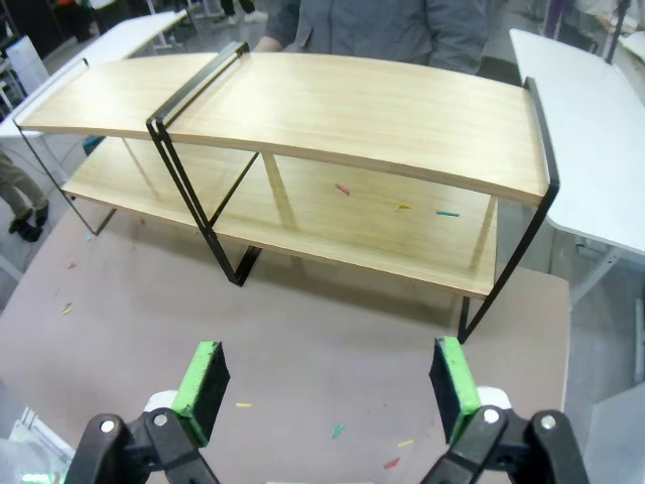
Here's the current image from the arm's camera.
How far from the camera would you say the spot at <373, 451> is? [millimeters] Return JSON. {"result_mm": 469}
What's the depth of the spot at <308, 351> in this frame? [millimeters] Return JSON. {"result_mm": 567}
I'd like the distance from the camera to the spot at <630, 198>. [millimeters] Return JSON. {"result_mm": 651}
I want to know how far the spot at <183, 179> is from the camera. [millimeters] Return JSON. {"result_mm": 426}
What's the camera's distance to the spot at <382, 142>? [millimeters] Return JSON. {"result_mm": 324}
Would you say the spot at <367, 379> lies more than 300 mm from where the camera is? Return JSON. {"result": true}
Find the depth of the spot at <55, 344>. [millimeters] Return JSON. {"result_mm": 598}
